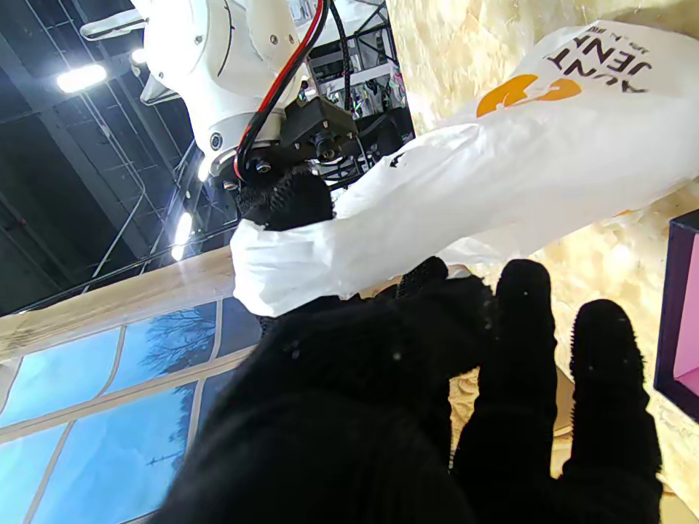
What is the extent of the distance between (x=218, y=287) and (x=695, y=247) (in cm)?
100.7

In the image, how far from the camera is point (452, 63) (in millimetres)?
552

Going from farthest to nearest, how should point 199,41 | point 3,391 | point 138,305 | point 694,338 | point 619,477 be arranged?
1. point 138,305
2. point 3,391
3. point 199,41
4. point 694,338
5. point 619,477

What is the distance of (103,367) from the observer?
864 mm

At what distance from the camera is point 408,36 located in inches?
27.20

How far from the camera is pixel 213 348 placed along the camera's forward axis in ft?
2.705

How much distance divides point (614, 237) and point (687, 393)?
0.159m

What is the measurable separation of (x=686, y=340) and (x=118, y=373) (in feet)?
2.999

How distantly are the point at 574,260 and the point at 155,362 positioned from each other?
78.5cm

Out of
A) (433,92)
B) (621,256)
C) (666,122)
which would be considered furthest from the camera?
(433,92)

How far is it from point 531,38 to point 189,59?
11.92 inches

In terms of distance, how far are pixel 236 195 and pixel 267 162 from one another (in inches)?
1.63

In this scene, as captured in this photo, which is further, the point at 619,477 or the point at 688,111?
the point at 688,111

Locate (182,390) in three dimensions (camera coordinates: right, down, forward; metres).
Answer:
(-0.291, 0.227, 0.729)

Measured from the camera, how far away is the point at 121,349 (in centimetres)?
90.4

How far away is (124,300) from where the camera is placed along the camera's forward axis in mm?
1112

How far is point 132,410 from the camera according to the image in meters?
0.716

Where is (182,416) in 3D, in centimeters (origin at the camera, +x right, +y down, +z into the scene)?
(-26.8, 25.1, 67.0)

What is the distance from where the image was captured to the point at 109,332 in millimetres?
982

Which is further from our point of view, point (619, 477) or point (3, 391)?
point (3, 391)

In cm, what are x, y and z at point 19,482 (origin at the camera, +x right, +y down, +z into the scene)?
(-49.6, 33.4, 63.9)

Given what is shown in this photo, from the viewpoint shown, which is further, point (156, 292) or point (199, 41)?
point (156, 292)

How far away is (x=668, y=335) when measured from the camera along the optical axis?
22.2cm
